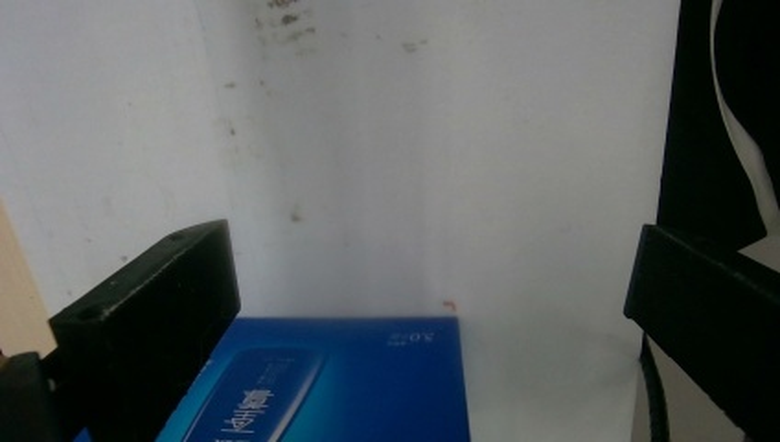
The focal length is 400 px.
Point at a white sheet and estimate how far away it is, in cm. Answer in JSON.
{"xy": [442, 166], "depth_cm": 27.8}
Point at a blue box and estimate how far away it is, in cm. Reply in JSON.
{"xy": [341, 378], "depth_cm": 25.1}
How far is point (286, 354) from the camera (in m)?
0.279
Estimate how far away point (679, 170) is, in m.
0.268
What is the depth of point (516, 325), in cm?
31.1
